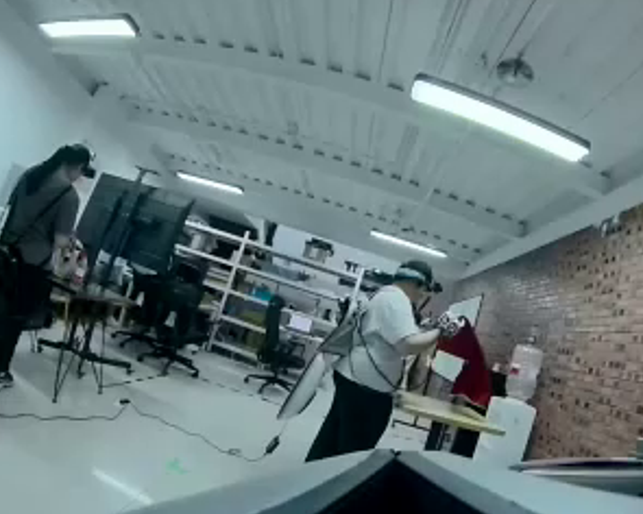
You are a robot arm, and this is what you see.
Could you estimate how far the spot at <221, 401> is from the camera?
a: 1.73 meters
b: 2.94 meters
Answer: b
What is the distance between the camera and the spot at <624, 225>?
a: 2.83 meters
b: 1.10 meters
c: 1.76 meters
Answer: c
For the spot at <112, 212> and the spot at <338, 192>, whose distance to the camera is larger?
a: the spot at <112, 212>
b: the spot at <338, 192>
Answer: b
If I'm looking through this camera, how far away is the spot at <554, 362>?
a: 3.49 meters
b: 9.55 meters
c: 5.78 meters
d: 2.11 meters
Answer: d
